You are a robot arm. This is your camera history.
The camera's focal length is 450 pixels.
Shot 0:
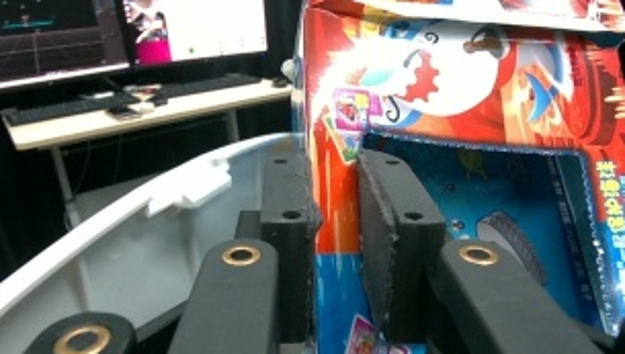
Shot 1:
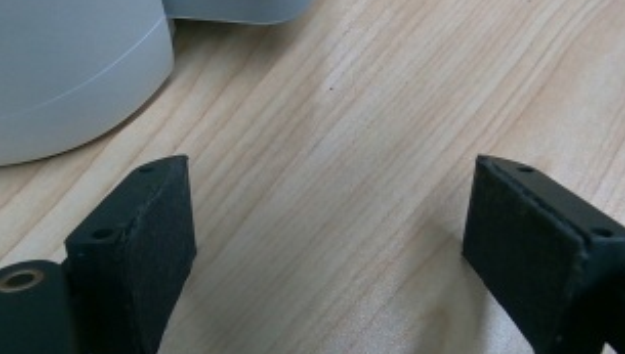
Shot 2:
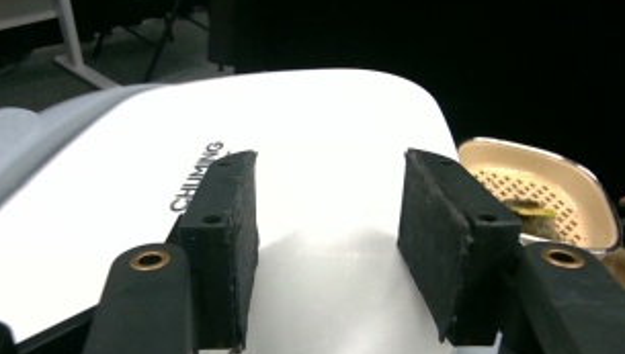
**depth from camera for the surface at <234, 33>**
165.9 centimeters

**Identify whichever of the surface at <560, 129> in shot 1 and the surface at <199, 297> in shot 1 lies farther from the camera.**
the surface at <560, 129> in shot 1

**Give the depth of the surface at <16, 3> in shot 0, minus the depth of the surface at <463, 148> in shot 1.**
143.7 centimeters

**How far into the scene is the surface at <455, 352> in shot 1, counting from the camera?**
9.4 centimeters

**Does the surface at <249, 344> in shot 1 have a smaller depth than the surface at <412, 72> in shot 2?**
yes

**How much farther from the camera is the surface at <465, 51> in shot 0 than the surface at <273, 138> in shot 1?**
3.0 centimeters

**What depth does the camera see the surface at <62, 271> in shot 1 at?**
6.4 centimeters

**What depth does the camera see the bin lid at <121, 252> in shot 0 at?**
9.5 centimeters

